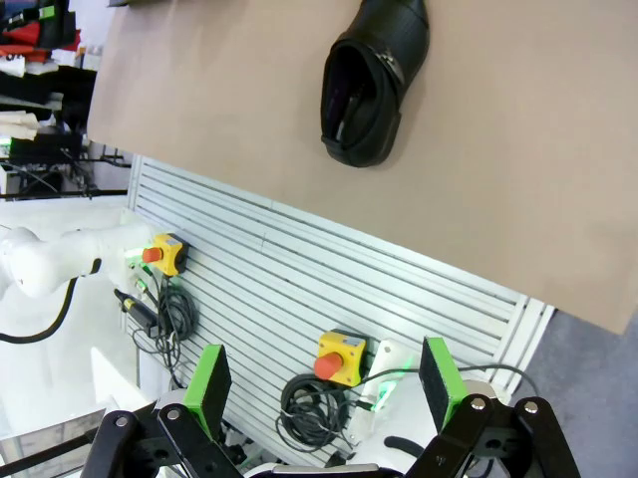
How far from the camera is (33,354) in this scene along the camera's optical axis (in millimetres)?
1455

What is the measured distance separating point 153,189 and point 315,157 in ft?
1.975

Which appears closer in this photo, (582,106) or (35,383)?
(582,106)

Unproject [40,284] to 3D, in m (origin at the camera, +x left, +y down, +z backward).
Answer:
(0.584, 0.081, -0.600)

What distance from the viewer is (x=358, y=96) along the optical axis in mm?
409

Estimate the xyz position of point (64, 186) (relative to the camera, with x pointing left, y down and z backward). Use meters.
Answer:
(2.392, -0.553, -2.794)

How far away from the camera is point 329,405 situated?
0.657 metres

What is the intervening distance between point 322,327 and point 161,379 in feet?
3.441

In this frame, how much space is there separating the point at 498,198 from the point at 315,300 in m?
0.397

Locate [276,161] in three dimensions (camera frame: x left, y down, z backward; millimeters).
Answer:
(62, -122, -516)

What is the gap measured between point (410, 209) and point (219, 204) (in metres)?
0.477

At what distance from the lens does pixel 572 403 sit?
1.071 m

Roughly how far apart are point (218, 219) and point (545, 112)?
65.6 centimetres

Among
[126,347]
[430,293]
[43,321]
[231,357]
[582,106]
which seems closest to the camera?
[582,106]

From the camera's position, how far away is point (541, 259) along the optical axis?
35.4 centimetres

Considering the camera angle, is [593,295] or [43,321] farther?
[43,321]

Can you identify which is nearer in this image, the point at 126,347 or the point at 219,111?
the point at 219,111

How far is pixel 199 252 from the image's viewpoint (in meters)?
0.819

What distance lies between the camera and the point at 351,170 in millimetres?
459

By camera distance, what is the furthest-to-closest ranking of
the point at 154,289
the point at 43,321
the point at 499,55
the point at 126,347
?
the point at 126,347, the point at 43,321, the point at 154,289, the point at 499,55

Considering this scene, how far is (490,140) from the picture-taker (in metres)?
0.368

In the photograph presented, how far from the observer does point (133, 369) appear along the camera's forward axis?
6.932 feet

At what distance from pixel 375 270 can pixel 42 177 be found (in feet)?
11.075
